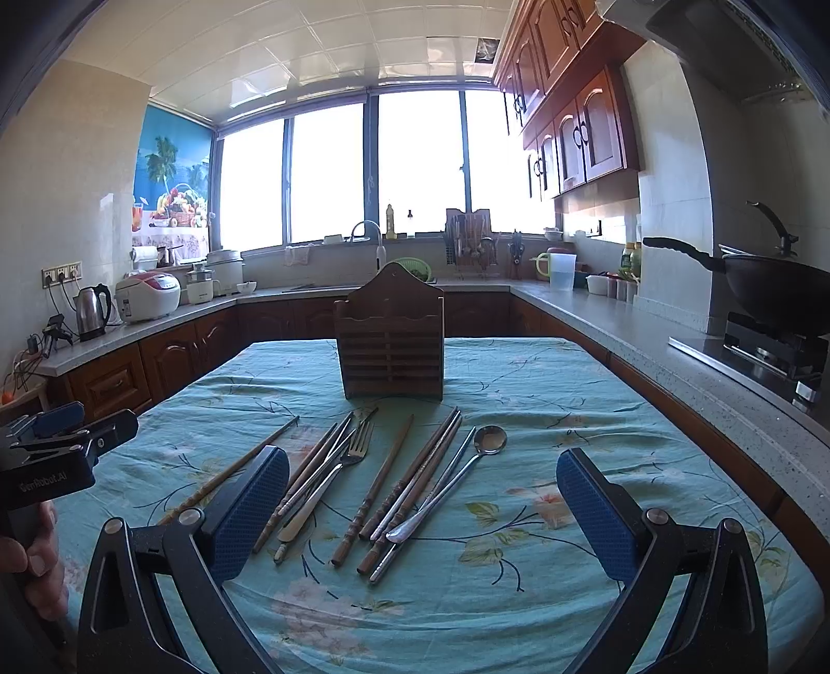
The segment joining the spoon at pixel [464, 469] and the wooden utensil holder at pixel [389, 341] has a length of 18.9 centimetres.
Of the spoon at pixel [464, 469] and the wooden utensil holder at pixel [389, 341], the shallower in depth is the spoon.
The true width of the wooden utensil holder at pixel [389, 341] is 13.6 centimetres.
From where the picture was taken, the metal fork at pixel [348, 454] is about 29.2 centimetres away.
